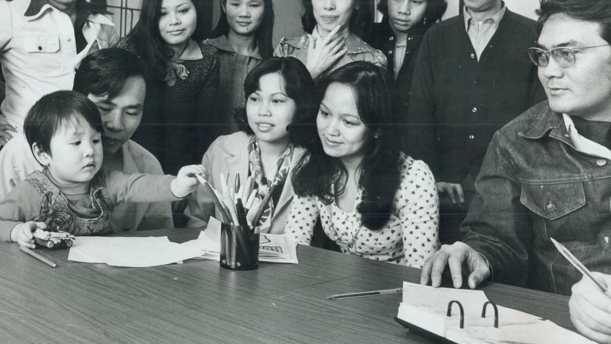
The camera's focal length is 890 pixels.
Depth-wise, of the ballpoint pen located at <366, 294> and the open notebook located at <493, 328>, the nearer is the open notebook.
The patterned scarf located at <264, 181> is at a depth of two hundred twenty-two centimetres.
